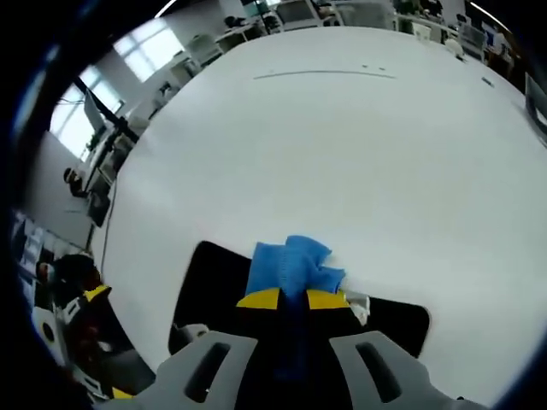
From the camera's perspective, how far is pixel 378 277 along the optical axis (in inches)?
4.80

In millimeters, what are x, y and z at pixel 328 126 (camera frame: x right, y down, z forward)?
(55, -98, 201)

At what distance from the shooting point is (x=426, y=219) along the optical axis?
125mm

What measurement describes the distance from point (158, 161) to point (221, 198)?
0.236 meters

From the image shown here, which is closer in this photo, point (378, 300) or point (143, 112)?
point (378, 300)

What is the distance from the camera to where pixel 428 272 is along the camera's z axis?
10.7 centimetres

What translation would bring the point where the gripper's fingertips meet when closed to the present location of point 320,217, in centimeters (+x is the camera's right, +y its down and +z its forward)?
(2.1, -4.6, 3.0)

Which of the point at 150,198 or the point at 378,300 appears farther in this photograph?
the point at 150,198

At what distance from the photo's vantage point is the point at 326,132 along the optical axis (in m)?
0.197

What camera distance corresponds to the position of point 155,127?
0.429m

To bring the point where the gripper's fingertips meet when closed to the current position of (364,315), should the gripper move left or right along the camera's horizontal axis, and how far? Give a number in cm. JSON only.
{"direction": "right", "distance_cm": 4.6}

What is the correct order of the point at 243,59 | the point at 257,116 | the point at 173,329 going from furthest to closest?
the point at 243,59 → the point at 257,116 → the point at 173,329

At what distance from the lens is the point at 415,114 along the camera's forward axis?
0.565ft

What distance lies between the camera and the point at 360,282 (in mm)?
124

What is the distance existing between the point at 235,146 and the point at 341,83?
0.204 m

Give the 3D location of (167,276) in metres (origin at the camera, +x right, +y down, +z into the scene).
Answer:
(-0.148, 0.088, 0.180)

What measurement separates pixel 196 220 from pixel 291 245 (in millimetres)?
138

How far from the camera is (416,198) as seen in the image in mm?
135

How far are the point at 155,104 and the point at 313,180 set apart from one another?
5.226 m

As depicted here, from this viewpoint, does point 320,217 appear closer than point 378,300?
No

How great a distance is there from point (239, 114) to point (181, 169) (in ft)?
0.437

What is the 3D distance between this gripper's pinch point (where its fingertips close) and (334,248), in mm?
40

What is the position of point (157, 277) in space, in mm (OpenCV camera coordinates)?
(-169, 94, 184)

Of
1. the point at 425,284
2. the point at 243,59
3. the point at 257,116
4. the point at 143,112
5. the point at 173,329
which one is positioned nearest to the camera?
the point at 425,284

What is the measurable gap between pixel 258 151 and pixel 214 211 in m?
0.091

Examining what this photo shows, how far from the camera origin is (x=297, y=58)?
0.335 metres

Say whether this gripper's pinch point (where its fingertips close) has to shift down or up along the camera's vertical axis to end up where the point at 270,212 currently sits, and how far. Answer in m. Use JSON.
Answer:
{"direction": "up", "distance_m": 0.050}
